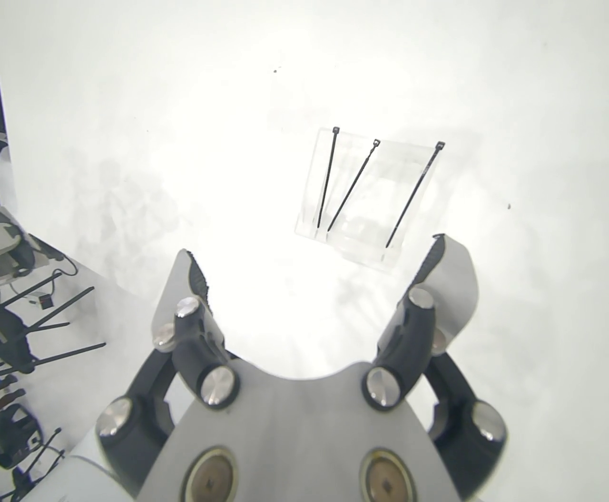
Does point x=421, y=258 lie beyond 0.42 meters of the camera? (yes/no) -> No.
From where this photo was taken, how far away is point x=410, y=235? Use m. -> Around 0.204 meters.
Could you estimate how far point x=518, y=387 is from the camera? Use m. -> Around 0.198 meters.
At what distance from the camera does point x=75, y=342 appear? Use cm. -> Around 208.4 centimeters.
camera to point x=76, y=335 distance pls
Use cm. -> Around 204.0 centimeters.
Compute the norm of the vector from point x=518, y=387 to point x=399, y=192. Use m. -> Around 0.211 meters.
